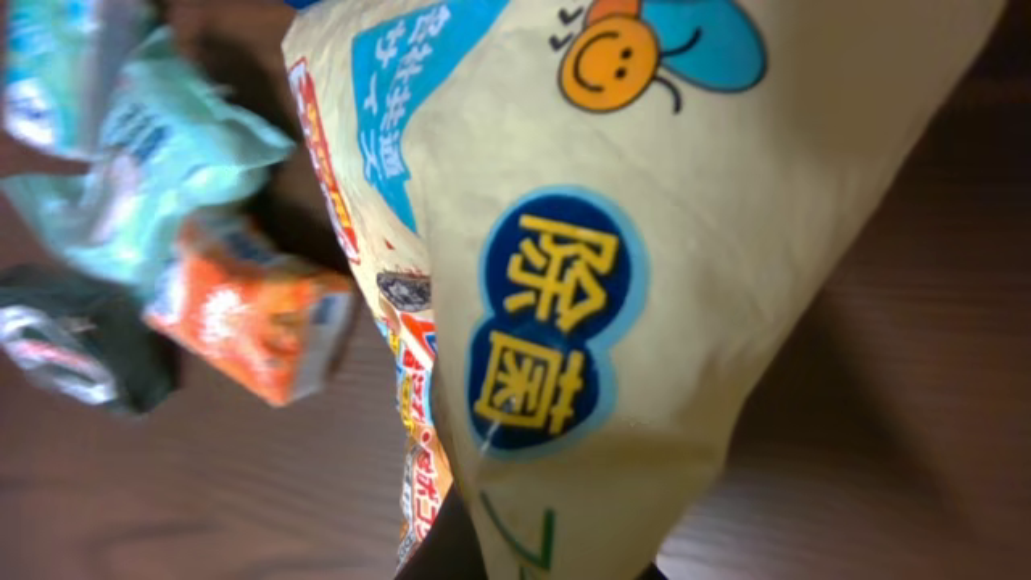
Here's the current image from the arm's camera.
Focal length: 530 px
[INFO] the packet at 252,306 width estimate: 6.8 cm
